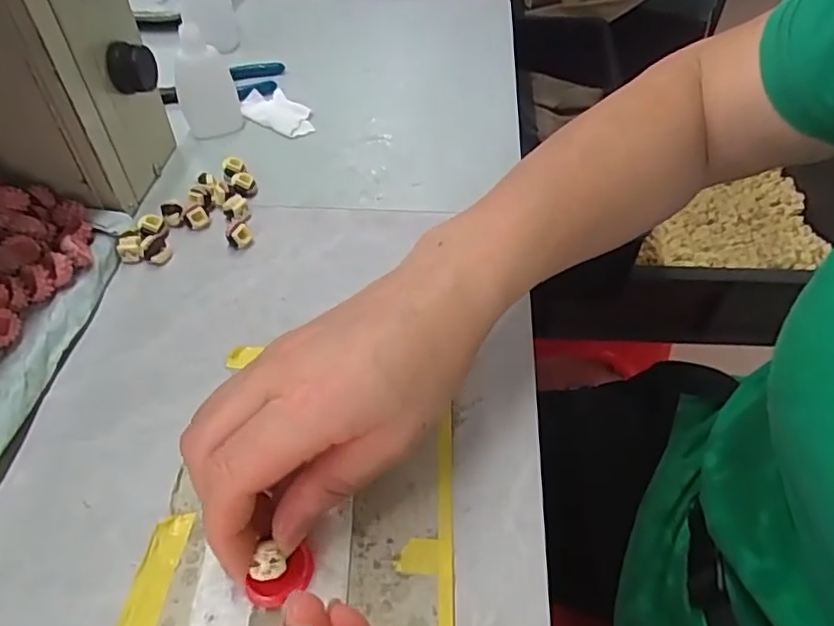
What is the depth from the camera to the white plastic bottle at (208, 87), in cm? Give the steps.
Edge pixels: (183, 22), (221, 136)
Physical size parallel to the image plane ≈ 9.3 cm
Size in pixels = √((221 - 183)² + (136 - 22)²) = 120 px
Focal length ≈ 590 px
Depth = focal length · physical size / size in pixels = 590 · 9.3 / 120 = 45.7 cm
